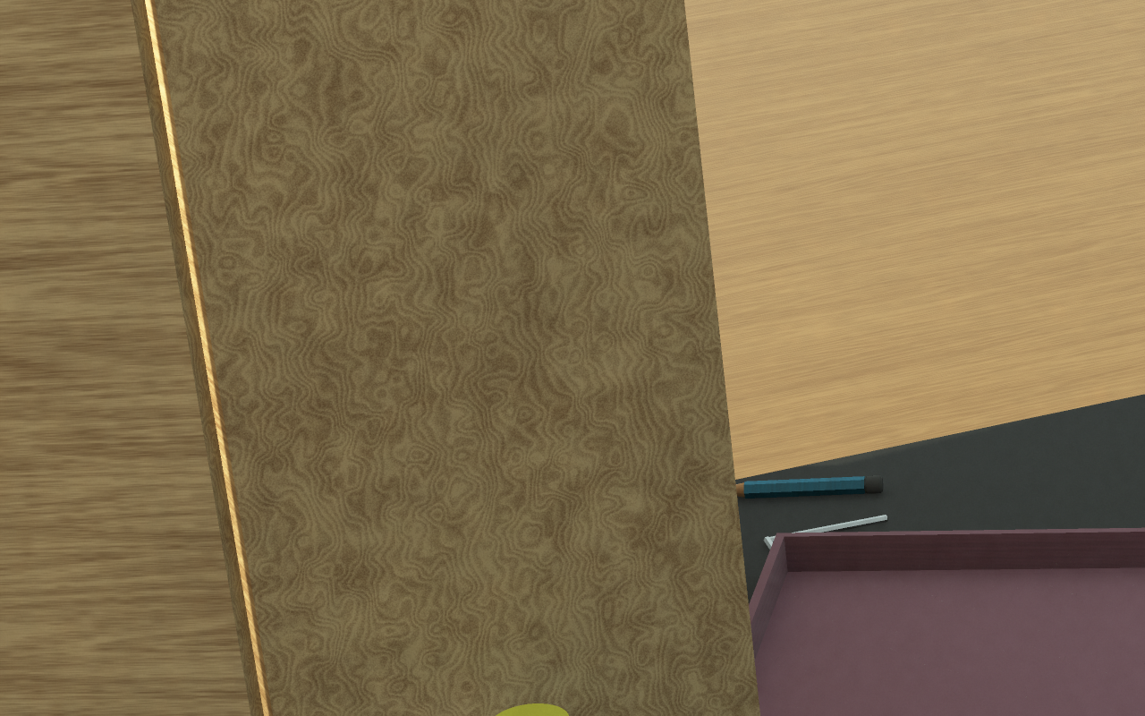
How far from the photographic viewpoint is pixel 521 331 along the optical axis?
1.20 m

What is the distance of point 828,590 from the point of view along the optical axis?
158.3 centimetres

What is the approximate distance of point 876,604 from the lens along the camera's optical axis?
1562mm

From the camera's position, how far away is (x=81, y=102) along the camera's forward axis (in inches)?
44.41

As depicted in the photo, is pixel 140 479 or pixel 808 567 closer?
pixel 140 479

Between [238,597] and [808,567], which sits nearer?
[238,597]

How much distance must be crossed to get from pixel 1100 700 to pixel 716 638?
25.1 cm

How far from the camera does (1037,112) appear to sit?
4747 millimetres

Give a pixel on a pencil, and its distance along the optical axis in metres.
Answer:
(810, 487), 1.694 metres

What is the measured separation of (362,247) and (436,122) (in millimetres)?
52

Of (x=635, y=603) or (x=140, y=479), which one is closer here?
(x=140, y=479)

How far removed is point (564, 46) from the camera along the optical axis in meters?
1.18

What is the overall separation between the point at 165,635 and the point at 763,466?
2.46 m

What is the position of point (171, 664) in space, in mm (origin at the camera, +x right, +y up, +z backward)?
(-148, -113, -1205)

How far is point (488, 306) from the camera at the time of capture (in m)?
1.20

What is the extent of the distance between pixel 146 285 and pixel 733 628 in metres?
0.28

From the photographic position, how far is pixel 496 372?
120.4 cm

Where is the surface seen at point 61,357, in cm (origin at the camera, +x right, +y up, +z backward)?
(-18.2, 0.0, -116.6)
